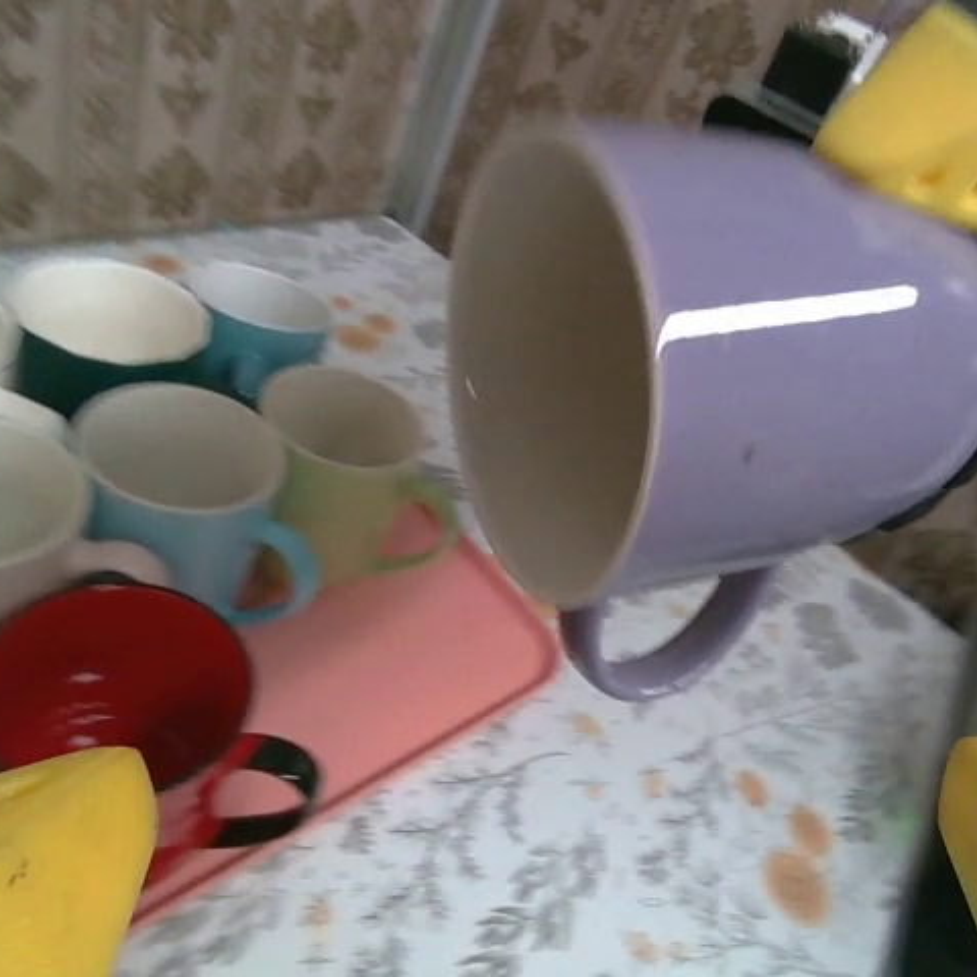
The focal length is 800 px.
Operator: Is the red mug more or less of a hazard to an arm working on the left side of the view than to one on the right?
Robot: more
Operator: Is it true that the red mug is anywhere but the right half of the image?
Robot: yes
